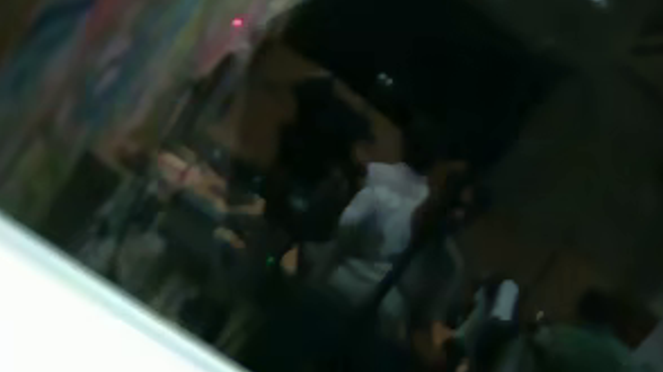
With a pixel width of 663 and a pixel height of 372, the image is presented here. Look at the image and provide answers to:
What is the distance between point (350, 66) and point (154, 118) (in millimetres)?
752

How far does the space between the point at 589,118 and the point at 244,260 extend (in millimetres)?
1531

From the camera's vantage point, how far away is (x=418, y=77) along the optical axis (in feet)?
9.288

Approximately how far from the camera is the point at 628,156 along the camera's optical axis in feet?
9.856

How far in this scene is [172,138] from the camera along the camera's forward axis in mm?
2499

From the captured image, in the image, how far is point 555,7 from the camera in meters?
2.941

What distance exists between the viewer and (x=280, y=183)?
102.92 inches

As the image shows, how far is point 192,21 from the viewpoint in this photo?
253.2cm

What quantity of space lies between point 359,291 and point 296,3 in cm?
108.3

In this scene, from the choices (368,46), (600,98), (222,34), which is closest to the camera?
(222,34)

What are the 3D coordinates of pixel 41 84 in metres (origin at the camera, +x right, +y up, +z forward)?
(-0.881, 0.308, 2.313)

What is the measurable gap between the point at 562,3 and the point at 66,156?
1.968 m

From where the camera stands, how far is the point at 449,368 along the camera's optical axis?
2.610m

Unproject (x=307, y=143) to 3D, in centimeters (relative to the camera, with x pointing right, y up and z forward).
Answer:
(-8.1, 15.3, 267.9)

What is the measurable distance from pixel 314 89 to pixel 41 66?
3.019 feet

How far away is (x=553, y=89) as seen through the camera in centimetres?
295.0

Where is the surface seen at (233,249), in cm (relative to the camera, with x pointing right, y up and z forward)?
(-32.9, -21.6, 251.2)

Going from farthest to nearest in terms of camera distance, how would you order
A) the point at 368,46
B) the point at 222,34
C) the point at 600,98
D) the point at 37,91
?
the point at 600,98
the point at 368,46
the point at 222,34
the point at 37,91

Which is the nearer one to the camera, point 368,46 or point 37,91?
point 37,91

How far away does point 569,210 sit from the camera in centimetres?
293.1

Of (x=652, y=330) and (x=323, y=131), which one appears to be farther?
(x=652, y=330)

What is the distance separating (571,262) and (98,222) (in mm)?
1799

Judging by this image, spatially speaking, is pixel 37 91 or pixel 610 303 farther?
pixel 610 303
